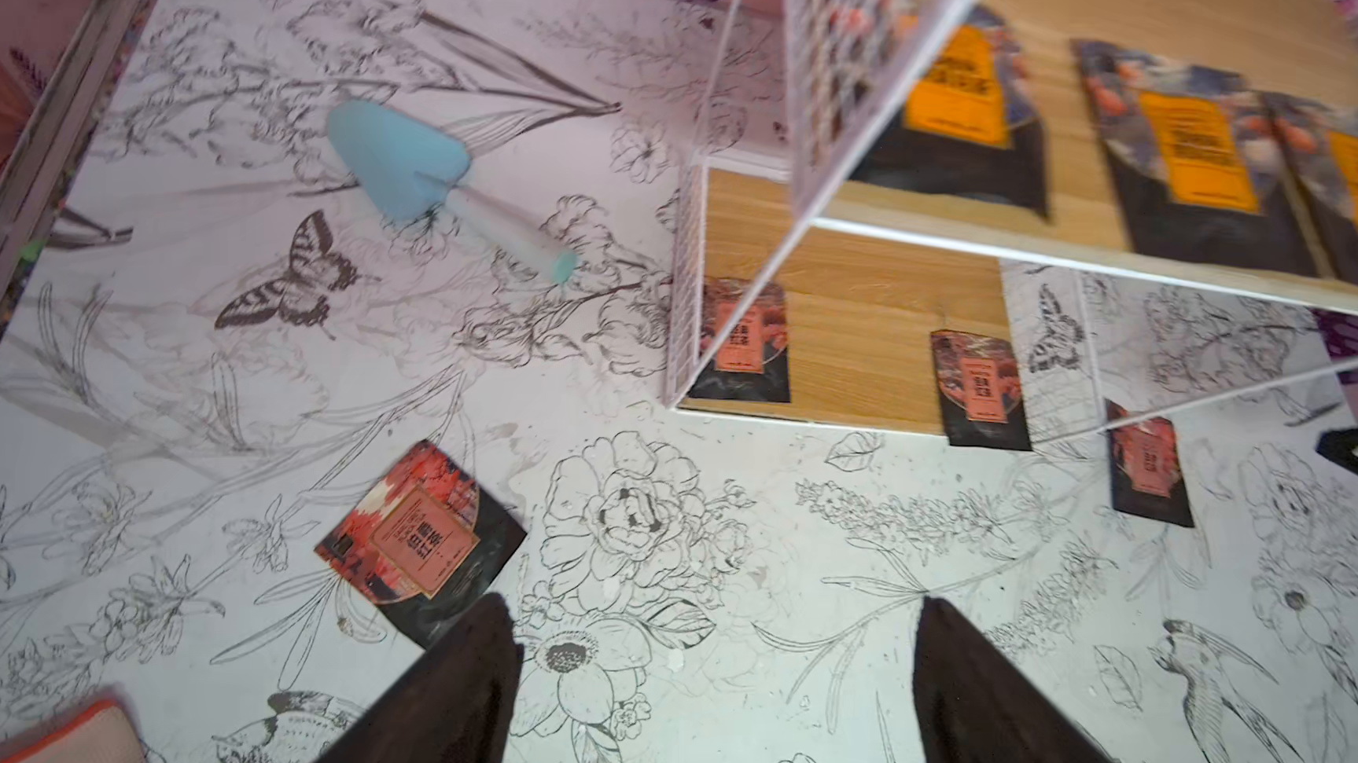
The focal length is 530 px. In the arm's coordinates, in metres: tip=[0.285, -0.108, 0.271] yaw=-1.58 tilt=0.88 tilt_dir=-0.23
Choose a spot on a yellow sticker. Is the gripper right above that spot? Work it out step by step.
Yellow sticker: at (1206, 170)
Spot straight below the gripper: (608, 576)
Offset right in the picture: about 0.188 m
Offset up in the picture: about 0.133 m
Picture right, in the arm's axes = (cos(yaw), sin(yaw)) = (cos(-1.58), sin(-1.58)) = (-0.009, -1.000)
Picture up, in the arm's axes = (-sin(yaw), cos(yaw)) = (1.000, -0.009)
Move = offset right * picture right + offset up * picture up = 0.188 * (-0.009, -1.000) + 0.133 * (1.000, -0.009) = (0.131, -0.189) m
New position = tip + move = (0.285, -0.108) + (0.131, -0.189) = (0.416, -0.297) m
Length of the move = sqrt(0.131^2 + (-0.189)^2) = 0.230 m
Lined up (within 0.02 m)? 0.230 >= 0.02, so no
